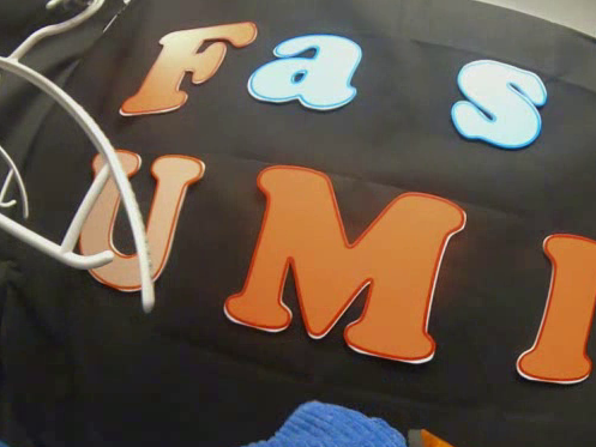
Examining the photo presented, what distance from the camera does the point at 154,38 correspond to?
938 millimetres

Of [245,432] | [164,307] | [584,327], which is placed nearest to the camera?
[584,327]

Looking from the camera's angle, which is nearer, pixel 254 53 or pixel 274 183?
pixel 274 183

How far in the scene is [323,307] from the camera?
586 mm

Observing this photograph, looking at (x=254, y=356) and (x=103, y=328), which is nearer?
(x=254, y=356)

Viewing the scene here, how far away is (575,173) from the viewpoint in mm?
581

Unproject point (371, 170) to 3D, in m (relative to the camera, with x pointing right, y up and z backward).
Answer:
(0.124, 0.105, -0.652)

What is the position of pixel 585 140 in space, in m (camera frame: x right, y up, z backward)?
(0.564, 0.216, -0.600)

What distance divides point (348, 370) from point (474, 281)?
26.0 centimetres

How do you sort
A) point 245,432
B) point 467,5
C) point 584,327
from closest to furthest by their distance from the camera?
point 584,327
point 245,432
point 467,5

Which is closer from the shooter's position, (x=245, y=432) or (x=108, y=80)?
(x=245, y=432)

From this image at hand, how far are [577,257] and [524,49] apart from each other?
0.59 m

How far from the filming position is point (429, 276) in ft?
1.86

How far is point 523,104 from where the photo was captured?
65.4 cm

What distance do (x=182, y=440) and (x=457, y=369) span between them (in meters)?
0.53

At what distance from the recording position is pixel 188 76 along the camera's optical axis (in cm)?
83.5

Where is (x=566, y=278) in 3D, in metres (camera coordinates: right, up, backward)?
(0.446, -0.097, -0.518)

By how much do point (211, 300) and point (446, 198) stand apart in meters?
0.45

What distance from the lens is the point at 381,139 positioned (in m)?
0.67

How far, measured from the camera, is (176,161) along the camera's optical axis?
0.74 meters

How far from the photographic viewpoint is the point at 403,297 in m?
0.56

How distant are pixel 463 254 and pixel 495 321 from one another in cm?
13.6

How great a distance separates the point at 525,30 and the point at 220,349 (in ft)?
3.53
